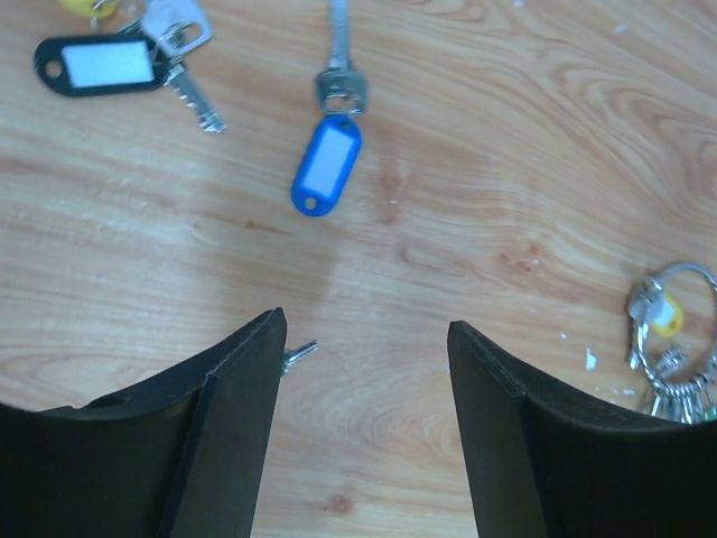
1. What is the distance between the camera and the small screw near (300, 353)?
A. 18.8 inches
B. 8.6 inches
B
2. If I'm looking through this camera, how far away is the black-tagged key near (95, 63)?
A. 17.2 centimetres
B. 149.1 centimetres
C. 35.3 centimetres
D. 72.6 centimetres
A
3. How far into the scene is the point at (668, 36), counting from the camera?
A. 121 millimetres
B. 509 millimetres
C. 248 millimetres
C
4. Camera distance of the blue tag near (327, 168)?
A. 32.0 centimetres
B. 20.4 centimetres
B
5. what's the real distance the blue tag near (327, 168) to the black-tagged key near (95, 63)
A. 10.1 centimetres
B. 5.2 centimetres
A
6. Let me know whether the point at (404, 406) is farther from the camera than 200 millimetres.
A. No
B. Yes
B
